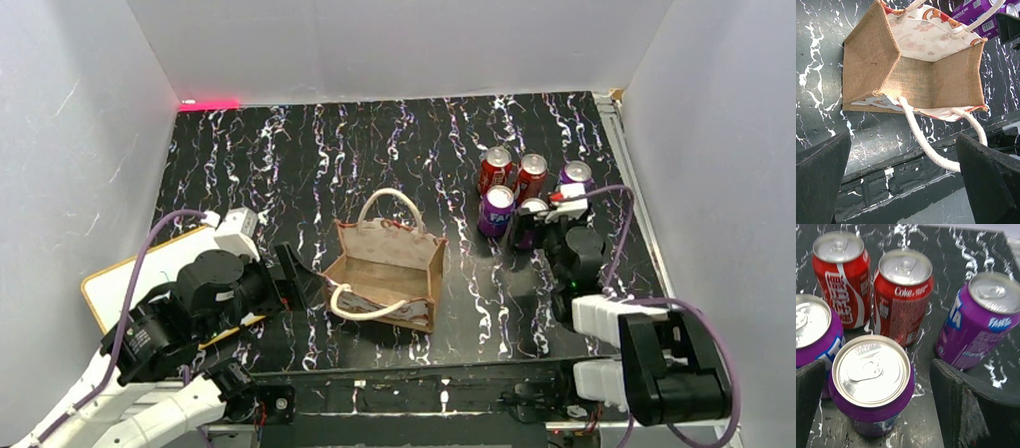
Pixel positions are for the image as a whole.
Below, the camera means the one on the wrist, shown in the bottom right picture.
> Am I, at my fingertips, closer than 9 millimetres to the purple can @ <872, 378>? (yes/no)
no
